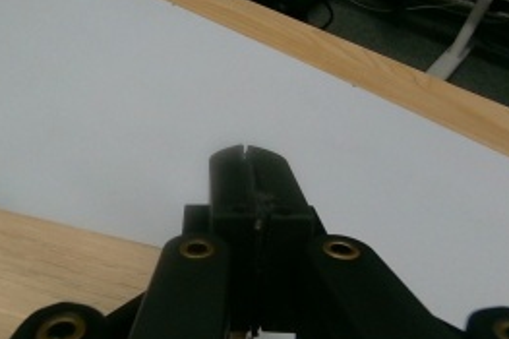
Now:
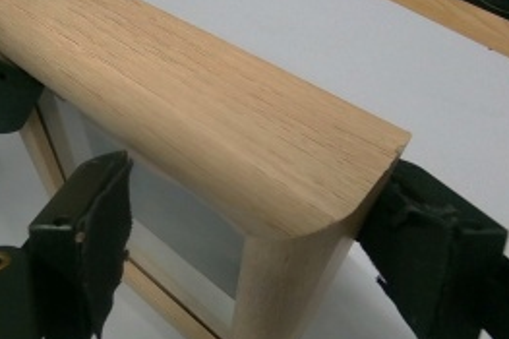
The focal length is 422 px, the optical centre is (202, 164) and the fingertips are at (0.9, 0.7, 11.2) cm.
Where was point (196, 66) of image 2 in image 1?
[59, 271]
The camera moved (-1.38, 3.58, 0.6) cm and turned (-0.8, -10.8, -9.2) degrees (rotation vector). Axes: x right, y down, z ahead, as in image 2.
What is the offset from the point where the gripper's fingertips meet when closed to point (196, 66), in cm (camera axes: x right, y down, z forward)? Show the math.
In image 1: (59, 271)
Lens distortion: small
Corrected for the turn = (59, 271) rotated by (0.8, 10.8, 9.2) degrees = (129, 243)
Disparity in y = 243 - 66 = 177 px
Pixels from centre = 243 - 164 = 79 px
Depth = (focal length · move down - pixels from centre · move ahead) / disparity = (422 · 3.58 - 79 · 0.6) / 177 = (1510.76 - 47.4) / 177 = 1463.36 / 177 = 8.3 cm
Right of the camera = (x - centre x) · depth / focal length = (196 - 202) · 8.3 / 422 = -0.1 cm
Down from the camera = (y - centre y) · depth / focal length = (66 - 164) · 8.3 / 422 = -1.9 cm
From the fingertips = (right, down, depth) - fingertips = (-0.1, -1.9, 8.3) - (0.9, 0.7, 11.2) = (-1.0, -2.6, -2.9) cm
Between the fingers? no
